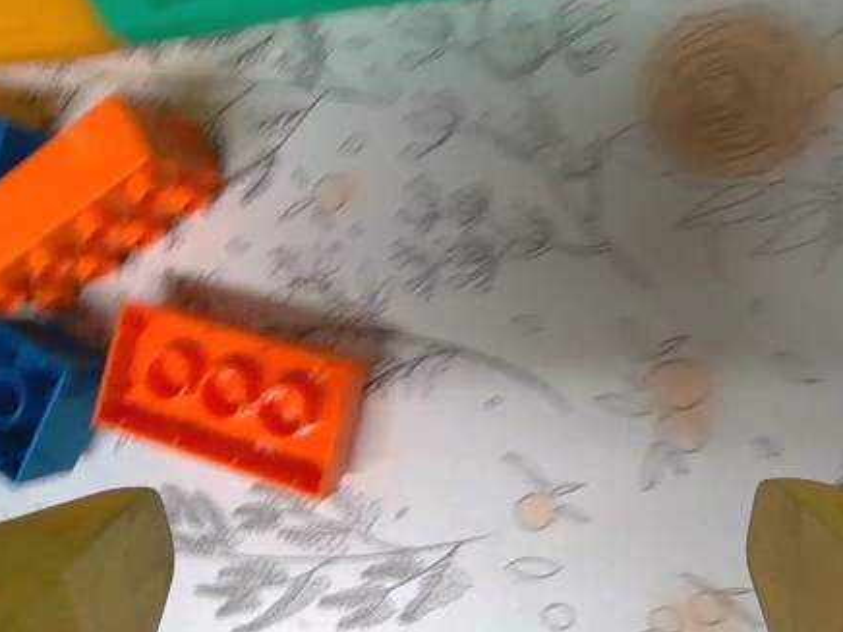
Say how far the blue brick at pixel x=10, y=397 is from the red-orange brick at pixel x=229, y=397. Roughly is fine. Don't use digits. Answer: Two inches
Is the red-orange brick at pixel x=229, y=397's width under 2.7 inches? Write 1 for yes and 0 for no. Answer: 1
